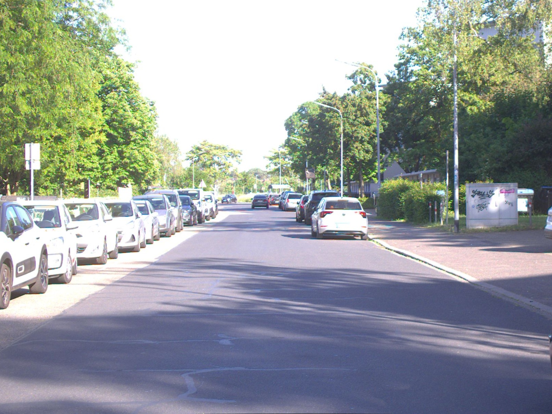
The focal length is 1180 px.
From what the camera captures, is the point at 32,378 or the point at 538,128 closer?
the point at 32,378

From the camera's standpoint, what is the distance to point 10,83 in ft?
139

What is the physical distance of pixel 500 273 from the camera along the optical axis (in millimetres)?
22076

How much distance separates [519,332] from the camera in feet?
42.3

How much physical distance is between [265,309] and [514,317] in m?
3.22

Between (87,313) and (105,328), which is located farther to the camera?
(87,313)

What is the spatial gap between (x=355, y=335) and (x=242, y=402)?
4.21 m

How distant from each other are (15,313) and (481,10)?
25375 mm

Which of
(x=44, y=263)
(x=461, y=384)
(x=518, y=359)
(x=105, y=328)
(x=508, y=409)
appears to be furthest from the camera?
(x=44, y=263)

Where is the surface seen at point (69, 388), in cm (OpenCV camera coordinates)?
(-161, 141, 928)

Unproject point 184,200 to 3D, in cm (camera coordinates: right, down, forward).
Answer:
(-406, -30, 5234)

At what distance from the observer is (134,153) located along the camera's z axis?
70.4m

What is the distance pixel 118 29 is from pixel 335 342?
2986cm

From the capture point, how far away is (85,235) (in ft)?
74.7

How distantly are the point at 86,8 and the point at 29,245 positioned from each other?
23.3 m

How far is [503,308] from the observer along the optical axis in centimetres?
1560

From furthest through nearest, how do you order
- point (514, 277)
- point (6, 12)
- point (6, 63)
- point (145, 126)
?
point (145, 126), point (6, 63), point (6, 12), point (514, 277)

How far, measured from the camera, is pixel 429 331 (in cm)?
1293

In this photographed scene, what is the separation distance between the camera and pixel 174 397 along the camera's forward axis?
8.77 meters

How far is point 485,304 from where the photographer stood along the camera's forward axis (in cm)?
1623

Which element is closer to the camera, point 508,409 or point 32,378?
point 508,409

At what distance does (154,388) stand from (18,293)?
760cm

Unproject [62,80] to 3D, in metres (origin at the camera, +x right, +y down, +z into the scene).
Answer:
(-7.14, -4.18, 39.57)
